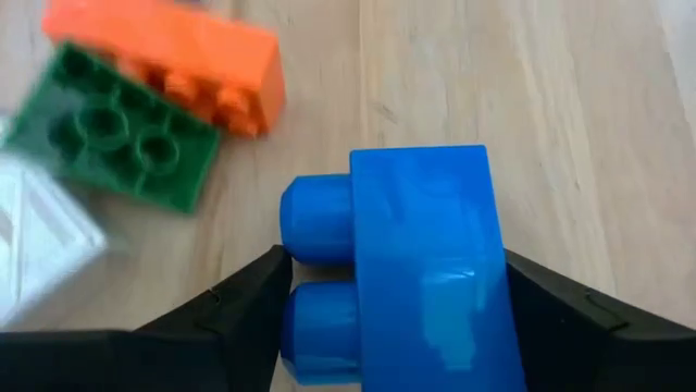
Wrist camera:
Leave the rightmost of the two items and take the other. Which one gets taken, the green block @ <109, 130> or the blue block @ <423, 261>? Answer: The green block
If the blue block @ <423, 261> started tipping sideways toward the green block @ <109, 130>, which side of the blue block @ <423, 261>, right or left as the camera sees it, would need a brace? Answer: Left
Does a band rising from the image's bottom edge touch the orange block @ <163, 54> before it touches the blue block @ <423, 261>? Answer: No
